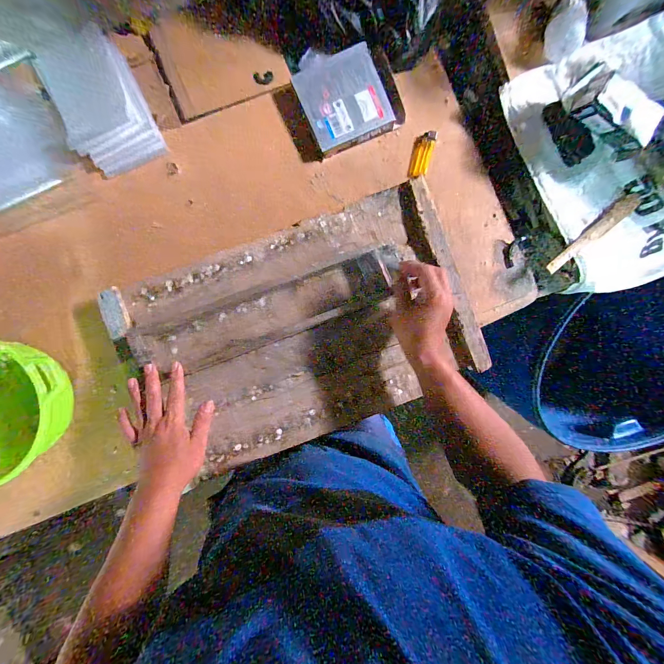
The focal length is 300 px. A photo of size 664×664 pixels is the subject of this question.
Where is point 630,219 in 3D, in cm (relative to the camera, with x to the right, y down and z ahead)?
(52.7, -19.8, 53.0)

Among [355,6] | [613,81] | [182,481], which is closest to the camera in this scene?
[182,481]

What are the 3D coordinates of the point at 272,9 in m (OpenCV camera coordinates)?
(-0.103, -0.555, 0.517)

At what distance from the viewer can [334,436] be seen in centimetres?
49.0

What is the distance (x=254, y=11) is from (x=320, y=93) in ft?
0.630

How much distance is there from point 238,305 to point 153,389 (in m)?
0.174

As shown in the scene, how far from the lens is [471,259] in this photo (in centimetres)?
56.1

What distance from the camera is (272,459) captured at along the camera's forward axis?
0.478m

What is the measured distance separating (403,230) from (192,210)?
0.364 metres

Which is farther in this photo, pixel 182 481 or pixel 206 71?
pixel 206 71

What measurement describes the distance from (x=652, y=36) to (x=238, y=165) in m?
0.729

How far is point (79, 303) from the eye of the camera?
516 mm

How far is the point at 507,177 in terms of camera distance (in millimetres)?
531

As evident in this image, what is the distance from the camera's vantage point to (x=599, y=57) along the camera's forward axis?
49.5 cm

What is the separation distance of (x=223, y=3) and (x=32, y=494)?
0.887 meters

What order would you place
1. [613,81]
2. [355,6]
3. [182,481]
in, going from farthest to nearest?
[355,6], [613,81], [182,481]

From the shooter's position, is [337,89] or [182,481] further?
[337,89]

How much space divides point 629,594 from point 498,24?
76.1 cm

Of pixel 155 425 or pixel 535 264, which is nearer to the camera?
pixel 155 425

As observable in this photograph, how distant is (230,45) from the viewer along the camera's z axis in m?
0.533

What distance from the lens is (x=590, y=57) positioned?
49.8cm

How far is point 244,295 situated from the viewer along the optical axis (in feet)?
1.617

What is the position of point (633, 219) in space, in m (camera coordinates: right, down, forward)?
(0.532, -0.199, 0.530)
